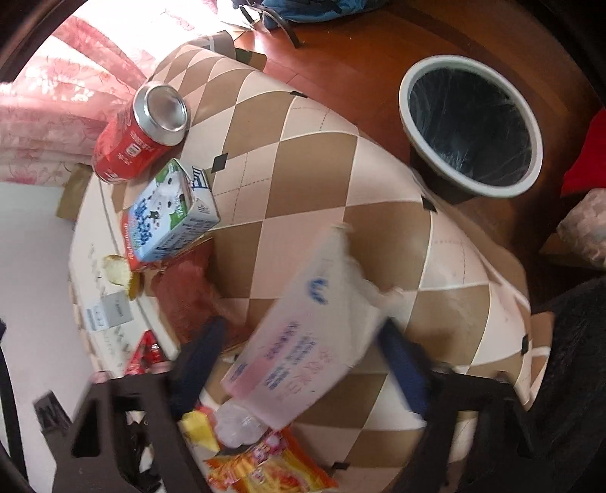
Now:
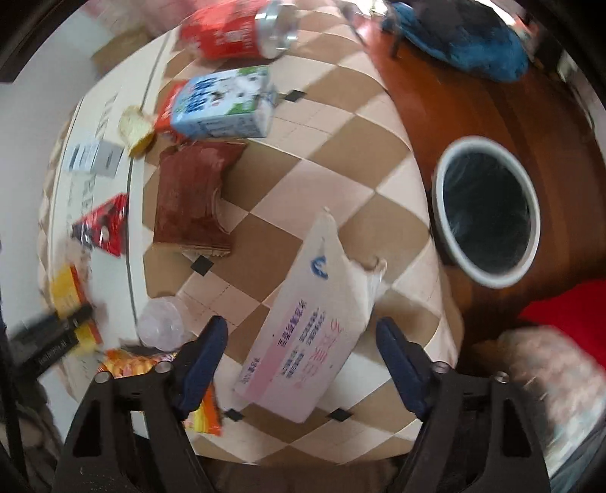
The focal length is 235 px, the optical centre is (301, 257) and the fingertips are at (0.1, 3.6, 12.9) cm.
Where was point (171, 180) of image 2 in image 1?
[171, 303]
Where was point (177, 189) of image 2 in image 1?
[179, 308]
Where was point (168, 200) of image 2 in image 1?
[178, 320]
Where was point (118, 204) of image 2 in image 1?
[148, 341]
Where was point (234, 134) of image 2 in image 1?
[194, 236]
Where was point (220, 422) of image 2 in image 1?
[332, 476]
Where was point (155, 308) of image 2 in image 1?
[225, 415]
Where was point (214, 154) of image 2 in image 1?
[191, 264]
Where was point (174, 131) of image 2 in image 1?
[148, 263]
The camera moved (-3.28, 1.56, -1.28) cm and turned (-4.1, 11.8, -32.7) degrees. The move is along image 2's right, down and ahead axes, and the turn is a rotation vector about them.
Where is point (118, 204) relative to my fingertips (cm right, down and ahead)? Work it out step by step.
In image 1: (148, 341)
Lens distortion: large, but it has little effect on this depth
With the camera's turn undone = (148, 341) rotated by (4.1, -11.8, 32.7) degrees = (49, 210)
Shift in x = 49 - 118 = -69 px
Pixels from centre = 49 - 301 = -252 px
Depth = (focal length · move right - pixels from centre · move ahead) / shift = (235 · (-3.28) - (-252) · (-1.28)) / (-69) = (-770.8 - 322.56) / (-69) = -1093.36 / (-69) = 15.8 cm
Right of the camera ≈ -16.4 cm
Down from the camera ≈ -4.7 cm
From the fingertips = (right, down, depth) - fingertips = (-16.4, -4.7, 15.8) - (0.1, 3.6, 12.9) = (-16.5, -8.3, 2.9) cm
Would closing now pinch that exact spot? no
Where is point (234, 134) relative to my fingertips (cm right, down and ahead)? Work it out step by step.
In image 1: (194, 236)
Lens distortion: large, but it has little effect on this depth
With the camera's turn undone = (194, 236) rotated by (4.1, -11.8, 32.7) degrees = (168, 139)
Shift in x = 168 - 234 = -66 px
Pixels from centre = 168 - 301 = -133 px
Depth = (focal length · move right - pixels from centre · move ahead) / shift = (235 · (-3.28) - (-133) · (-1.28)) / (-66) = (-770.8 - 170.24) / (-66) = -941.04 / (-66) = 14.3 cm
Right of the camera ≈ -4.7 cm
Down from the camera ≈ -8.6 cm
From the fingertips = (right, down, depth) - fingertips = (-4.7, -8.6, 14.3) - (0.1, 3.6, 12.9) = (-4.8, -12.2, 1.4) cm
Would closing now pinch that exact spot? no
